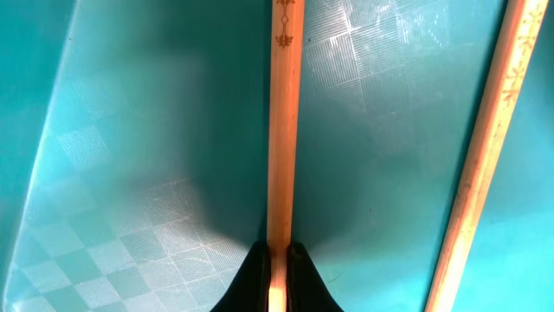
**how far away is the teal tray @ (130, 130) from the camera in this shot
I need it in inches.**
3.2

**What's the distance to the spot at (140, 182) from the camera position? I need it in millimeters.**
86

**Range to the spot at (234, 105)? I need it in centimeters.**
7.8

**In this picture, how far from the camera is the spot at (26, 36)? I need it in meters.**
0.068

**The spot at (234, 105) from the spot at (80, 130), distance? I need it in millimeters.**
45

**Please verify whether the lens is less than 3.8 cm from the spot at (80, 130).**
No.

